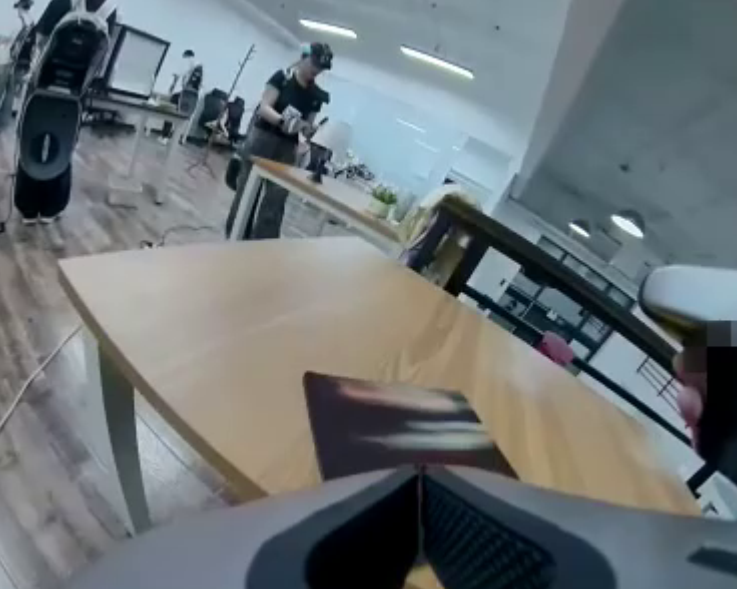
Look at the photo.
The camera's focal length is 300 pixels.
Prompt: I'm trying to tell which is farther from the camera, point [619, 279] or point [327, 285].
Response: point [619, 279]

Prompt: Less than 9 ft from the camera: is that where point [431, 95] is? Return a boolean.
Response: false

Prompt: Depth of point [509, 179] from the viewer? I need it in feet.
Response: 15.0 ft

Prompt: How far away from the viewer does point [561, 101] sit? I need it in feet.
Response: 5.8 ft

